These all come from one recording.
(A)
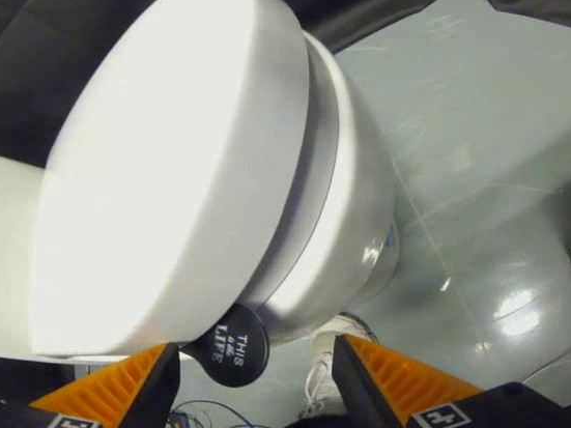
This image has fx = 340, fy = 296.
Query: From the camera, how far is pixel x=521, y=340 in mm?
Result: 319 millimeters
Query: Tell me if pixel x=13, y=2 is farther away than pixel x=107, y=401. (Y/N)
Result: Y
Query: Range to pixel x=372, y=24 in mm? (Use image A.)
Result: 529 millimeters
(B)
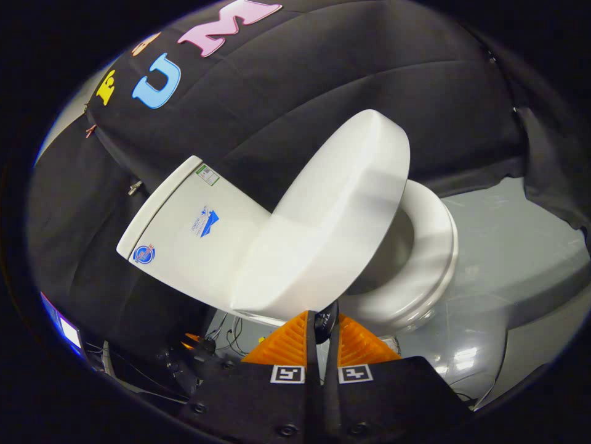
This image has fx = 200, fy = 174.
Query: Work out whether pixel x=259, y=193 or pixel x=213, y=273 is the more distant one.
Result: pixel x=259, y=193
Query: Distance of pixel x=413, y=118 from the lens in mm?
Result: 445 millimeters
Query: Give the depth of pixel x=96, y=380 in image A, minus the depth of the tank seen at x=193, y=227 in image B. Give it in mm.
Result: -341 millimeters
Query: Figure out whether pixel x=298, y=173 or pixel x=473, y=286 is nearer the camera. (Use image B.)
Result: pixel x=473, y=286
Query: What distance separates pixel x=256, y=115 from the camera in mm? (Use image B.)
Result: 589 millimeters
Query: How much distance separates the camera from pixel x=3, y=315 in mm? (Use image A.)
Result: 296 millimeters
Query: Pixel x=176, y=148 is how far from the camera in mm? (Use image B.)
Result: 796 millimeters
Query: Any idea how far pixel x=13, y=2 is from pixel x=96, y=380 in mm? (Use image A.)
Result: 667 millimeters
